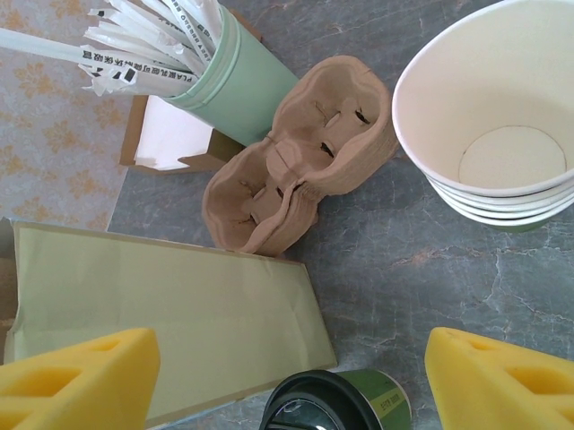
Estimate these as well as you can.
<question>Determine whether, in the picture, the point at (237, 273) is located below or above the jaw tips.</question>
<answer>above</answer>
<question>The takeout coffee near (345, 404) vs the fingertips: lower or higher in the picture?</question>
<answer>lower</answer>
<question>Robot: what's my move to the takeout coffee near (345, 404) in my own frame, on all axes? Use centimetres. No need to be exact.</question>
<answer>3 cm right, 13 cm down and 7 cm forward</answer>
